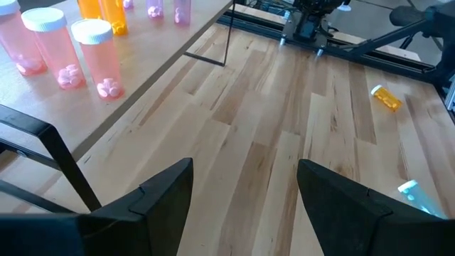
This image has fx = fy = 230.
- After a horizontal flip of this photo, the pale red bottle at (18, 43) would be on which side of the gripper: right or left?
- Right
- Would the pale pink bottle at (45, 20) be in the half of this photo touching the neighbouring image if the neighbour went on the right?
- No
